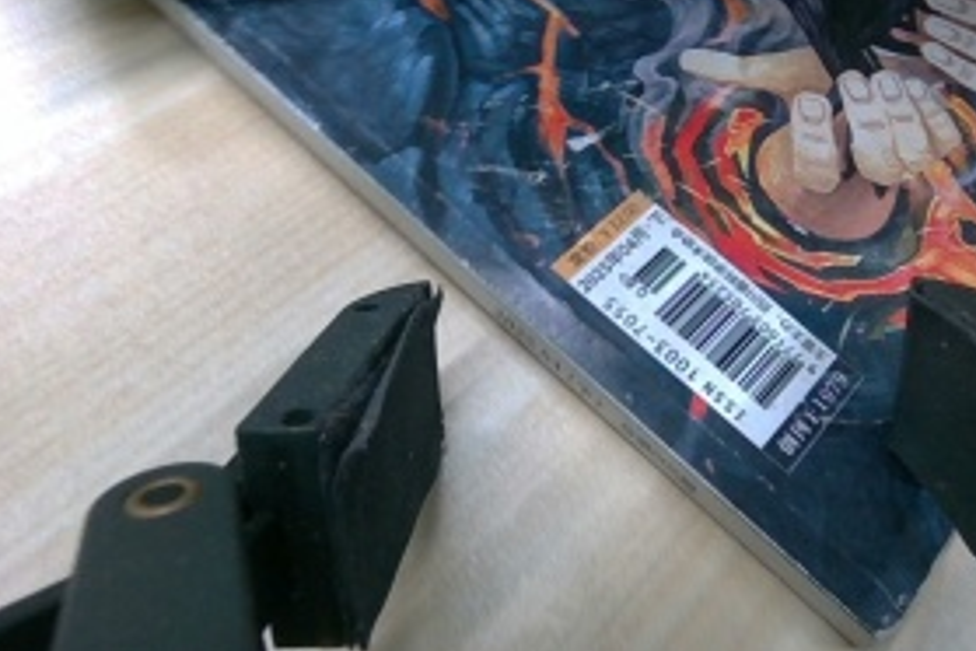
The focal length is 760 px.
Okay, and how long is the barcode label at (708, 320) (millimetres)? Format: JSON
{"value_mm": 41}

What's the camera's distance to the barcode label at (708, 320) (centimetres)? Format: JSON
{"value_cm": 11.6}

